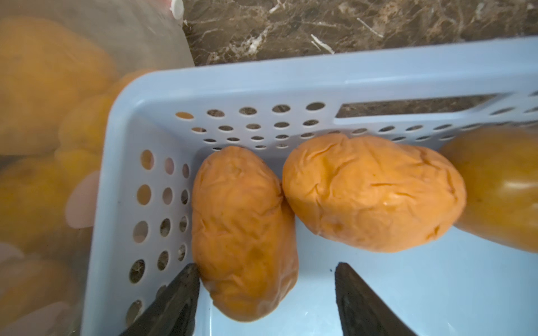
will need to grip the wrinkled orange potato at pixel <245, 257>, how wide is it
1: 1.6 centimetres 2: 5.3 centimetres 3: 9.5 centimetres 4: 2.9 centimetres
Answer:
2
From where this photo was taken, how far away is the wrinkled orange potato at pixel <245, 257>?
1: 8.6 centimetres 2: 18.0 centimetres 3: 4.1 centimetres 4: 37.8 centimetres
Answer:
1
